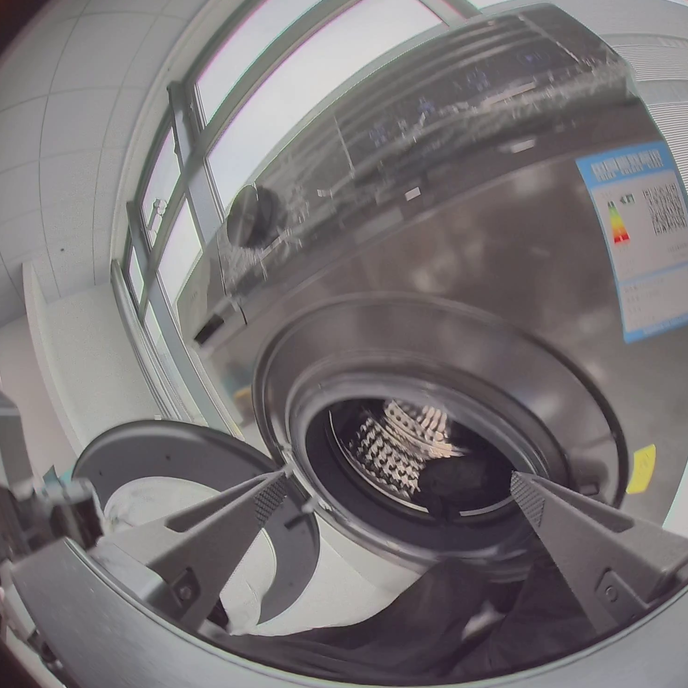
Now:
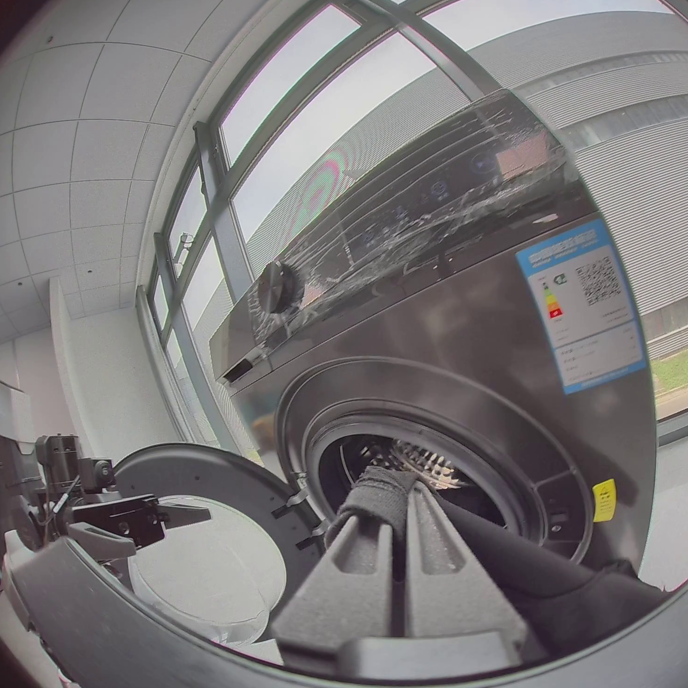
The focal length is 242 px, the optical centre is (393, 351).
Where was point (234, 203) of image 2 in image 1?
[210, 162]
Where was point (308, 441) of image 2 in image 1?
[292, 409]
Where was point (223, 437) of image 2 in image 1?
[209, 412]
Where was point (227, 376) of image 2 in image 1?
[197, 338]
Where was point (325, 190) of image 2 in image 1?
hidden
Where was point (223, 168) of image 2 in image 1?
[198, 126]
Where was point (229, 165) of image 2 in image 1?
[204, 123]
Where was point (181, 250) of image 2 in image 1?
[154, 216]
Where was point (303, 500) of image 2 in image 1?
[290, 475]
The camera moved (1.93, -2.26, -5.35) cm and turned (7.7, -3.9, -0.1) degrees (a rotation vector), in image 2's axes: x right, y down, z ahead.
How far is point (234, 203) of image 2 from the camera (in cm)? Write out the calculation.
In image 1: (210, 162)
Lens distortion: too large to triangulate
Estimated depth ~ 129.7 cm
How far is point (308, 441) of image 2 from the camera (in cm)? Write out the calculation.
In image 1: (292, 409)
Lens distortion: small
With the camera's turn undone = (292, 409) rotated by (-7.7, 3.9, 0.1) degrees = (307, 443)
Shift in y = 443 - 441 = 2 px, too small to triangulate
Estimated depth ~ 32.9 cm
